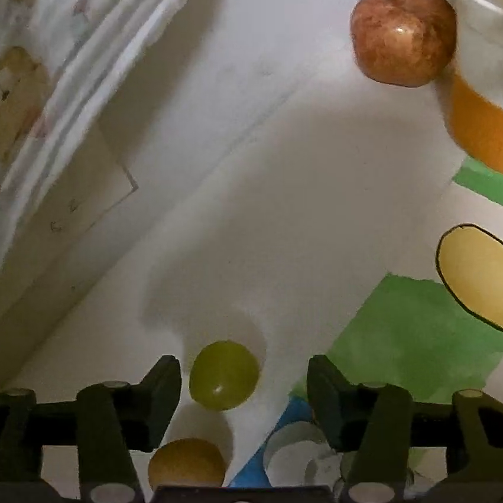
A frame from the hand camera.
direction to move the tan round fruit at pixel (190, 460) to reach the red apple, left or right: right
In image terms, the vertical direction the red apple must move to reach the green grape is down.
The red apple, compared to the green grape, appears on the right side in the image.
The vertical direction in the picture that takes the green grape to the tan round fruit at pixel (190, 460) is down.
